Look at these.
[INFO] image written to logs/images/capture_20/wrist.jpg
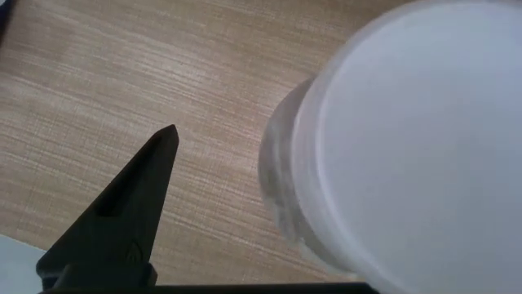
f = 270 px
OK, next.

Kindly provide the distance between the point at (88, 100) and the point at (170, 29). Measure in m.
0.101 m
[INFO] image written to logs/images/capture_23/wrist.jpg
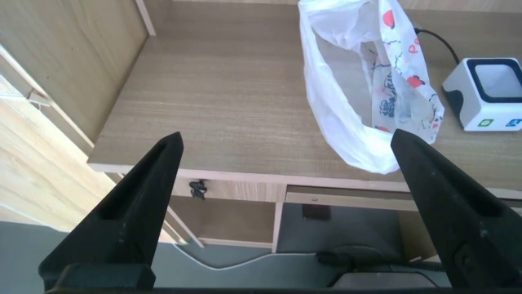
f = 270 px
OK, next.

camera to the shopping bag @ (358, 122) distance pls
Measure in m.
0.329 m
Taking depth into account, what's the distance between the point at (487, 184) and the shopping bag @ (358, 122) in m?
0.244 m
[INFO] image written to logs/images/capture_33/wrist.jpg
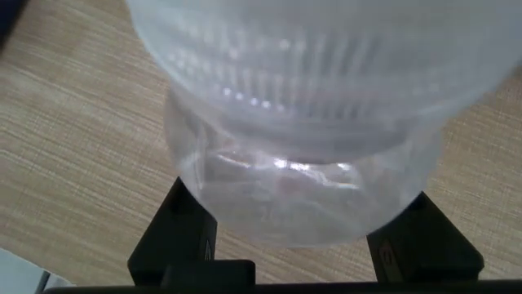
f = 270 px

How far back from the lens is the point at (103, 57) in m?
0.237 m
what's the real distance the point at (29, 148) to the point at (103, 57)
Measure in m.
0.098 m
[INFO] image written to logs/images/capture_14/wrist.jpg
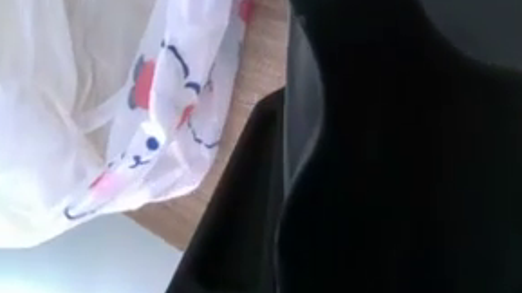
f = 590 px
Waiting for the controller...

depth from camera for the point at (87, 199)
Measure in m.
0.269 m
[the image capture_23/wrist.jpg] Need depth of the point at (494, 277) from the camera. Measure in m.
0.072 m
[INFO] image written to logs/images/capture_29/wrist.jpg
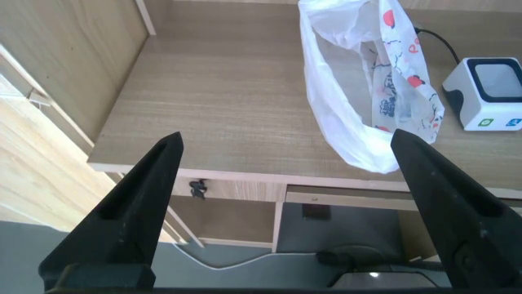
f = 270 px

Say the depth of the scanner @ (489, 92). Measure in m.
0.417 m
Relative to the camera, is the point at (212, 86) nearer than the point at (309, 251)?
Yes
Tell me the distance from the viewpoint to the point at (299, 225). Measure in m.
1.073 m
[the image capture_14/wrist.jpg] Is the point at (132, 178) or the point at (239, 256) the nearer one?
The point at (239, 256)
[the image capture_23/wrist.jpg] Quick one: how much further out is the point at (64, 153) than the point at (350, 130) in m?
0.106 m
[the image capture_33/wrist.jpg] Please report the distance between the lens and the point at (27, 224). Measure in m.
0.211 m
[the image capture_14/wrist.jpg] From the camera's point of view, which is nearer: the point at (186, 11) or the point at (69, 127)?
The point at (186, 11)
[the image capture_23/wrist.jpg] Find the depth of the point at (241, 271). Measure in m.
0.985 m
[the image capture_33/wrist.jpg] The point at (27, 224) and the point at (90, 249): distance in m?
0.057 m
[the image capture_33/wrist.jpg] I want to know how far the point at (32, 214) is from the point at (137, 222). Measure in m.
0.087 m
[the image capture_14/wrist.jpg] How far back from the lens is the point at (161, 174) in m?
0.298 m
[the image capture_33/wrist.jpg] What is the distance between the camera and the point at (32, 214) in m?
0.212 m
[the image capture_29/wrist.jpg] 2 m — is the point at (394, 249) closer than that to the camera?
Yes
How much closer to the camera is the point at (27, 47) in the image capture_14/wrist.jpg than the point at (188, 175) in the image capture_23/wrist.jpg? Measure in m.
0.065 m
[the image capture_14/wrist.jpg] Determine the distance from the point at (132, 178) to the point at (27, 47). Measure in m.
0.135 m
